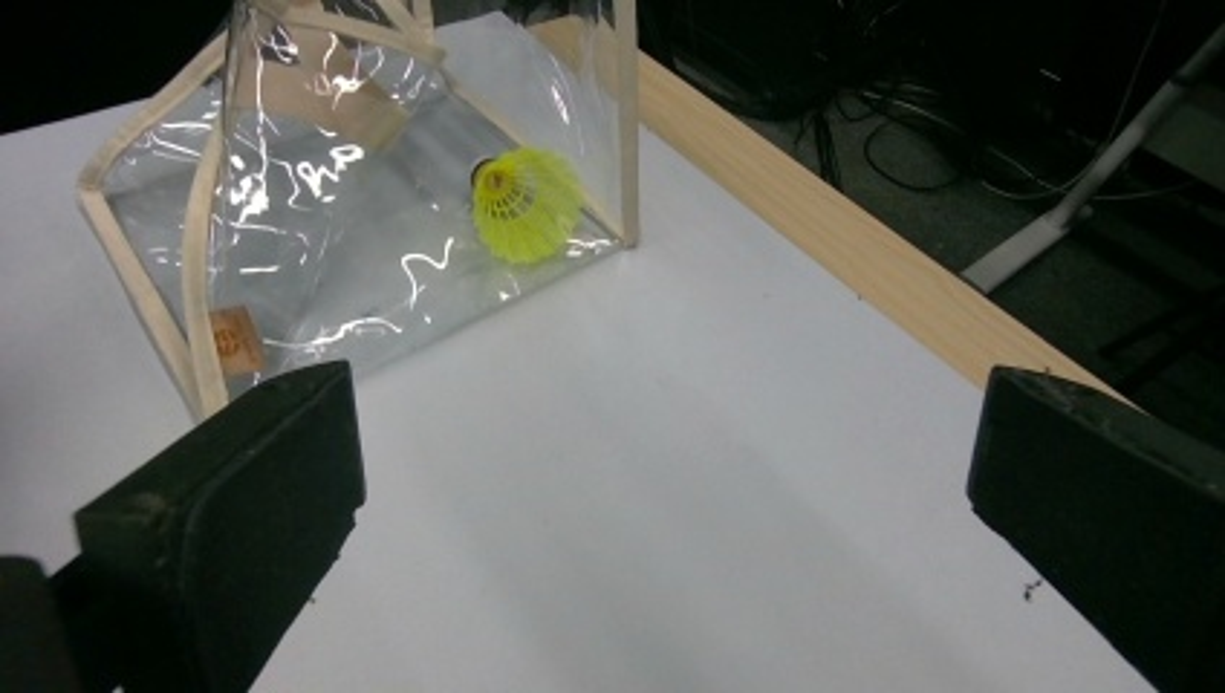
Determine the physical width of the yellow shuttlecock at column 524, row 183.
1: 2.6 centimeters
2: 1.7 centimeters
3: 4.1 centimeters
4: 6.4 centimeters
4
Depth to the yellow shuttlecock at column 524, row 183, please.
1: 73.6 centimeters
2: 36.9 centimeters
2
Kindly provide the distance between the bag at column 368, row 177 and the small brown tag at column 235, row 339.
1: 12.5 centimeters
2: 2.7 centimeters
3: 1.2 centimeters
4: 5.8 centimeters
1
